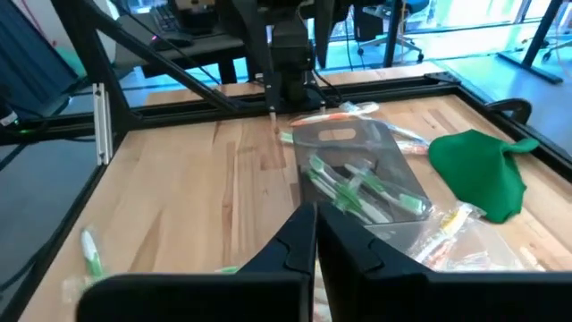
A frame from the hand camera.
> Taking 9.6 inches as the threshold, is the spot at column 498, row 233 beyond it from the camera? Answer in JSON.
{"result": true}
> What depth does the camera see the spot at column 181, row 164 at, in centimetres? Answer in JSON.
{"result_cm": 50.5}
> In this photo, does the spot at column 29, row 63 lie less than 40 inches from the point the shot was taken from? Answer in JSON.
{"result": false}
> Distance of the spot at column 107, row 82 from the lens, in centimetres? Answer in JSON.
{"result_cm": 53.1}
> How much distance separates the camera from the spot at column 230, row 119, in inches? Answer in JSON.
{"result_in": 24.2}
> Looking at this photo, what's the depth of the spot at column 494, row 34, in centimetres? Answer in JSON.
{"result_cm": 352.2}
